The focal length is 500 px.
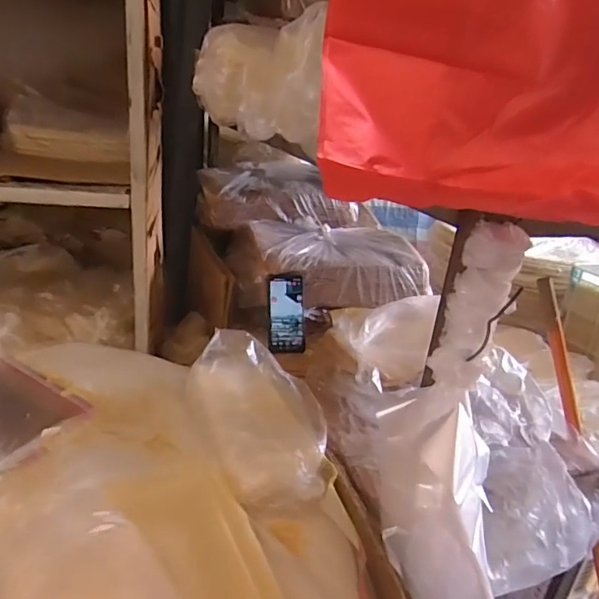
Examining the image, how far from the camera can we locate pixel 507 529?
68.4 centimetres

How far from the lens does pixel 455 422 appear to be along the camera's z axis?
1.452 ft

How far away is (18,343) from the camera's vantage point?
0.978m

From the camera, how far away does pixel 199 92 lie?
80.9cm

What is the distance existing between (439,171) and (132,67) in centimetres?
65.9

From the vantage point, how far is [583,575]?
1.133 m

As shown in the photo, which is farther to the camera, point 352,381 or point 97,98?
point 97,98

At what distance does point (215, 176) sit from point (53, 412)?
76.1 cm

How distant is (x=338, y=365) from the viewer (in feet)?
3.023

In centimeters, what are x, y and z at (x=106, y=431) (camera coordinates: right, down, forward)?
(-30.6, 21.0, 79.2)

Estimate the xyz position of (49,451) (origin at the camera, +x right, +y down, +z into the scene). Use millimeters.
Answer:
(-365, 222, 727)

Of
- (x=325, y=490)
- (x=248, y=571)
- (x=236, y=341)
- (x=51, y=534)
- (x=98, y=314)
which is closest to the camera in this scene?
(x=51, y=534)

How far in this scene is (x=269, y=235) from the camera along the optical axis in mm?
1147

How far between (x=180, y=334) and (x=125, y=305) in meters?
0.141

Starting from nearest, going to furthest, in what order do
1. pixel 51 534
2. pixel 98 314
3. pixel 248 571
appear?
pixel 51 534
pixel 248 571
pixel 98 314

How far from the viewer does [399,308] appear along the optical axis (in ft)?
3.312

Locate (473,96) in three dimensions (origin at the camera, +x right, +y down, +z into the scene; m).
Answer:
(0.122, -0.143, 0.350)

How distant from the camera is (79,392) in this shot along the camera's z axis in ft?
2.861

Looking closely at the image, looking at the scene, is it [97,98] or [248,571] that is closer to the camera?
[248,571]

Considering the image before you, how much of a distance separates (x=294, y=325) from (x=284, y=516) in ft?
1.385

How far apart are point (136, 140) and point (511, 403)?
83.3 centimetres

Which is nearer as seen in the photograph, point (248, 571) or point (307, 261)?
point (248, 571)

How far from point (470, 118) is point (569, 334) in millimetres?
1572
